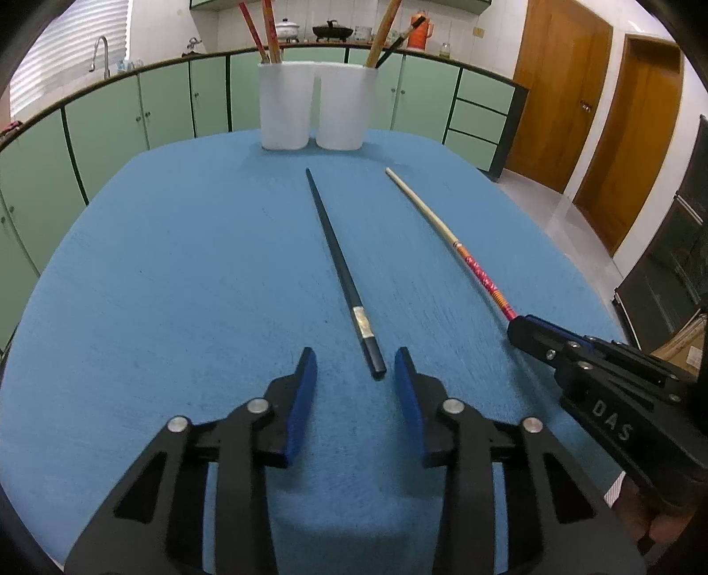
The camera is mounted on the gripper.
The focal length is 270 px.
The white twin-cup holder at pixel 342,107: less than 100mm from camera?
no
